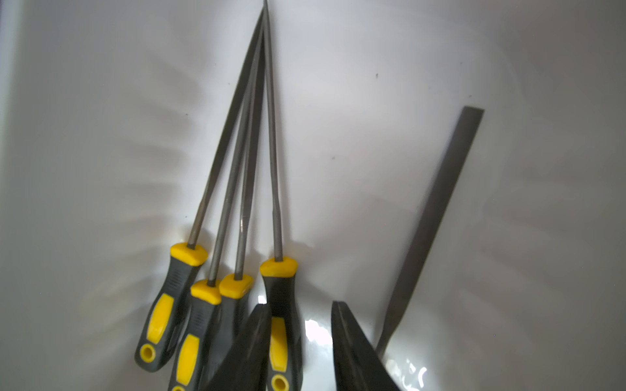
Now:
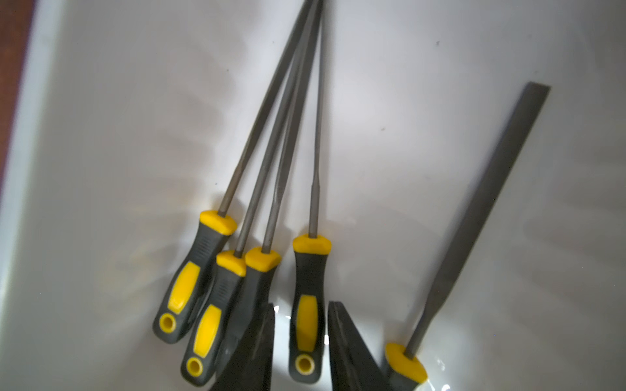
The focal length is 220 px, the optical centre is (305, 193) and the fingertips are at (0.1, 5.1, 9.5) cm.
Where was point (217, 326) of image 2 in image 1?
[197, 354]
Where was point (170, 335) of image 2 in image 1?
[150, 364]
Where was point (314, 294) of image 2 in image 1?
[282, 316]
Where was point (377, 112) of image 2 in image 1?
[327, 141]
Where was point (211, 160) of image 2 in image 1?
[178, 196]
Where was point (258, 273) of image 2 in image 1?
[233, 300]
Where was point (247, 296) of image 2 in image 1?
[225, 323]
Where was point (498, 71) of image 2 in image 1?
[435, 98]
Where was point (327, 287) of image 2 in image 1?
[297, 306]
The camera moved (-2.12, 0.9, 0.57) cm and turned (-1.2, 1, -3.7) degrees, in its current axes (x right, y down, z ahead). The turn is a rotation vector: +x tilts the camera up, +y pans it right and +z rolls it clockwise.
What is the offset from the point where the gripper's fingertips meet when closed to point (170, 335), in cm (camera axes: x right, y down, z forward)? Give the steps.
Match in image 1: (150, 364)
Lens distortion: small
Without the rotation = (150, 364) rotated by (1.2, -1, 3.7) degrees = (136, 348)
Parallax in x = 136 - 170 = -34 px
Pixels from centre = 136 - 305 = -169 px
Depth = (focal length * move right - pixels from centre * move ahead) / parallax = (220 * (-2.12) - (-169) * 0.57) / (-34) = (-466.4 - (-96.33)) / (-34) = -370.07 / (-34) = 10.9 cm
Right of the camera: about -6.7 cm
Down from the camera: about 6.6 cm
Offset = (right, down, depth) - fingertips = (-6.7, 6.6, 10.9) - (0.1, 5.1, 9.5) = (-6.8, 1.5, 1.4) cm
Between the fingers? no
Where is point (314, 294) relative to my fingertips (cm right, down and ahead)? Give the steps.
Match in image 1: (282, 316)
Lens distortion: small
Without the rotation = (282, 316) rotated by (1.2, -1, 3.7) degrees = (271, 308)
Parallax in x = 271 - 314 = -43 px
Pixels from centre = 271 - 305 = -34 px
Depth = (focal length * move right - pixels from centre * move ahead) / parallax = (220 * (-2.12) - (-34) * 0.57) / (-43) = (-466.4 - (-19.38)) / (-43) = -447.02 / (-43) = 10.4 cm
Right of the camera: about 0.4 cm
Down from the camera: about 4.5 cm
Offset = (right, down, depth) - fingertips = (0.4, 4.5, 10.4) - (0.1, 5.1, 9.5) = (0.3, -0.6, 0.9) cm
Between the fingers? maybe
